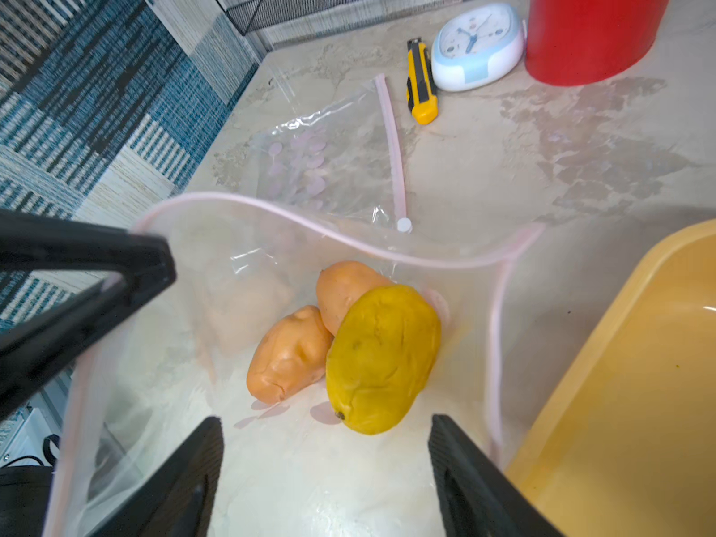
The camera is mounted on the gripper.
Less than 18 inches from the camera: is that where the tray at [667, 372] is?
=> Yep.
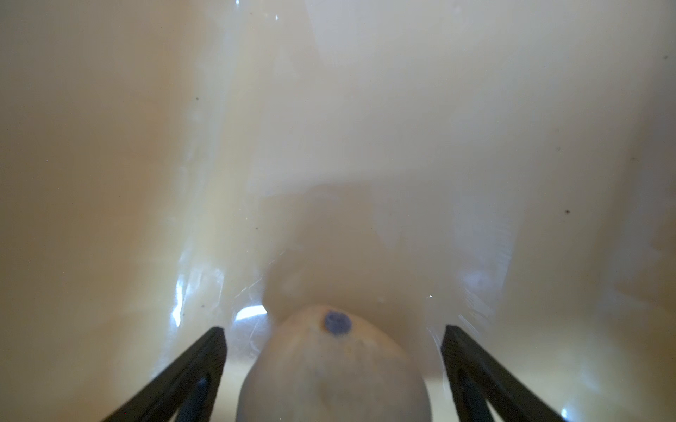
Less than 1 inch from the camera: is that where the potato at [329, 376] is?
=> Nope.
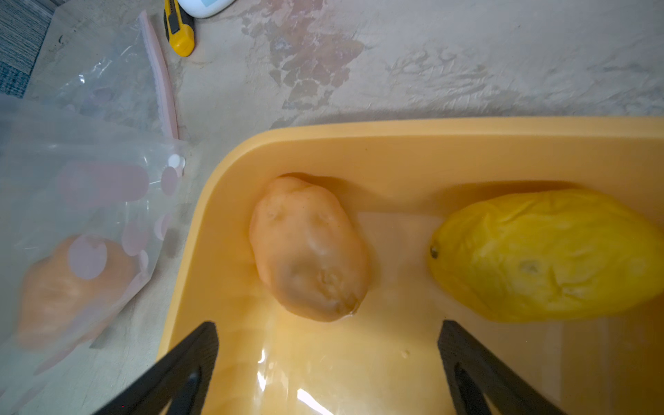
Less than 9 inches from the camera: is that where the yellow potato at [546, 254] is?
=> Yep.
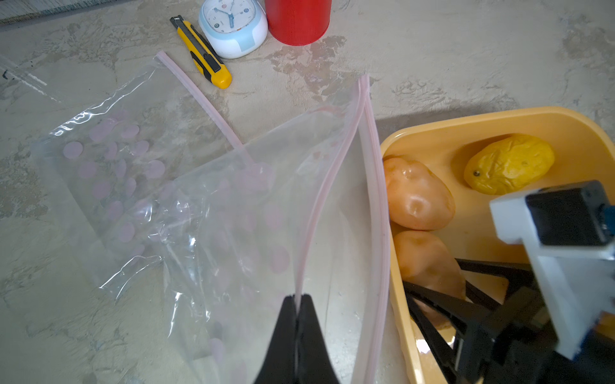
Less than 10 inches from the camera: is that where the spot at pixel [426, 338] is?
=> Yep.
